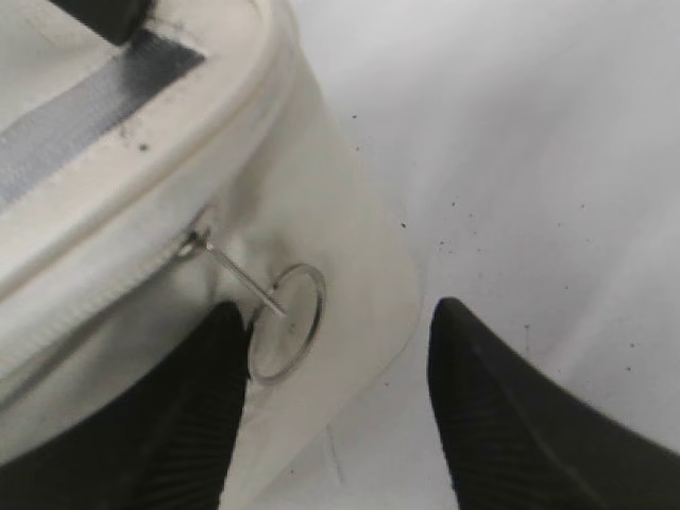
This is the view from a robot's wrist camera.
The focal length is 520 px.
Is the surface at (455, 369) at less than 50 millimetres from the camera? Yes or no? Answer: No
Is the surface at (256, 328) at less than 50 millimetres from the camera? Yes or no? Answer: No
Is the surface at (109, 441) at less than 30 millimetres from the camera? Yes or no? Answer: No
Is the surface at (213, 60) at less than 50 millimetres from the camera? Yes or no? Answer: No
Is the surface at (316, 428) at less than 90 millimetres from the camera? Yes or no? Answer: No
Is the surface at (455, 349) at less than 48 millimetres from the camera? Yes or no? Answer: No
